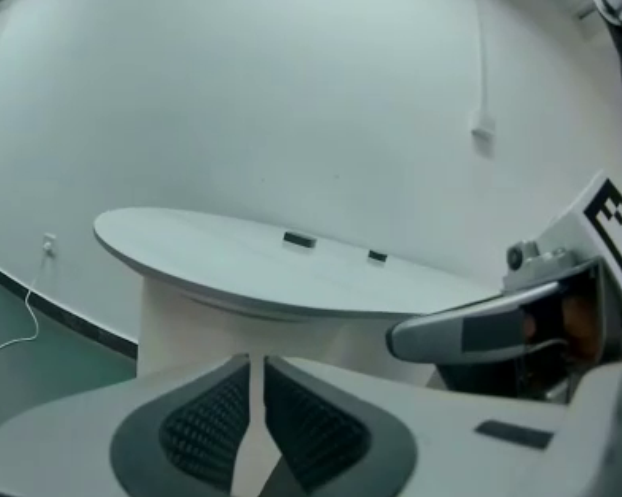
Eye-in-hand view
* **depth of the spot at pixel [475, 269] (centimeters):** 93.4
* **depth of the spot at pixel [76, 380] (centimeters):** 63.0
* **depth of the spot at pixel [235, 69] (centimeters):** 72.5
* **depth of the spot at pixel [308, 224] (centimeters):** 84.7
